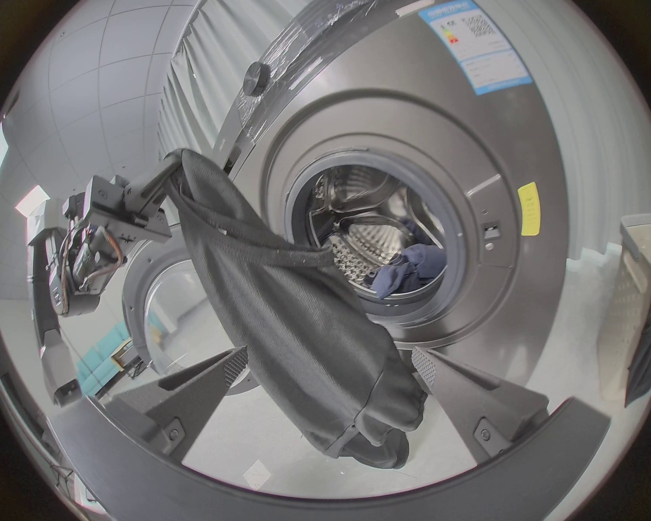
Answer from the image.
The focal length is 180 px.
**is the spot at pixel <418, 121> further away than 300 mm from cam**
No.

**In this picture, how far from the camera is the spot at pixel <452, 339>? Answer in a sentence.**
From the viewpoint of this photo, the spot at pixel <452, 339> is 244 mm away.

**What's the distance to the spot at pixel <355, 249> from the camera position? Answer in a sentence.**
The spot at pixel <355, 249> sits 657 mm from the camera.

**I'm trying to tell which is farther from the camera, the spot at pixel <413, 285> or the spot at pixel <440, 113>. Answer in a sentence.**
Comparing the spot at pixel <413, 285> with the spot at pixel <440, 113>, the object at greater depth is the spot at pixel <413, 285>.

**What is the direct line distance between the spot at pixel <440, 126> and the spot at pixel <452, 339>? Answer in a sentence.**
From the spot at pixel <440, 126> to the spot at pixel <452, 339> it is 309 mm.

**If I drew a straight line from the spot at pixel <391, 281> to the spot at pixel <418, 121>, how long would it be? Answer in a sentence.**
The estimated distance from the spot at pixel <418, 121> to the spot at pixel <391, 281> is 315 mm.

